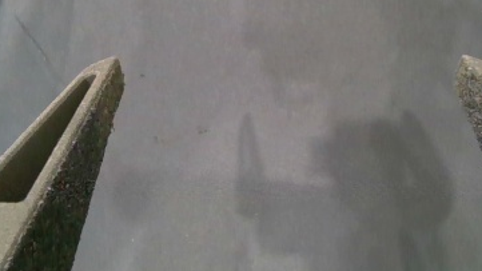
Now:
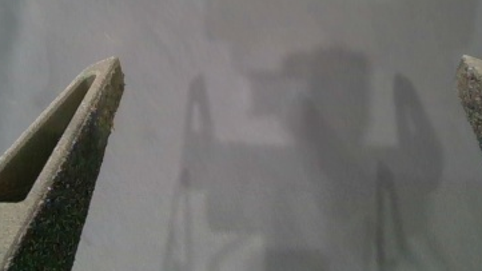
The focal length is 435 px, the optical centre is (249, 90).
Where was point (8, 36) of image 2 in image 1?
out of view
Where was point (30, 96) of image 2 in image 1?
out of view
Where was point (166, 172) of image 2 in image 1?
[200, 4]
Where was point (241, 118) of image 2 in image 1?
out of view
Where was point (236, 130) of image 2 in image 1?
out of view
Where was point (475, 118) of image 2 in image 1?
on the gripper
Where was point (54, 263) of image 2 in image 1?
on the gripper
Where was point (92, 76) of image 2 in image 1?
on the gripper
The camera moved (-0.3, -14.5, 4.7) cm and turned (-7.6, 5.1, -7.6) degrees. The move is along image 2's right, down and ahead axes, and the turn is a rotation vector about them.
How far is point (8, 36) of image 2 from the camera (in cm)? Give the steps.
In image 1: out of view, so can't triangulate
Estimated depth ≈ 23.6 cm
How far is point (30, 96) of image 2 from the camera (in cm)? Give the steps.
In image 1: out of view, so can't triangulate
Estimated depth ≈ 23.7 cm
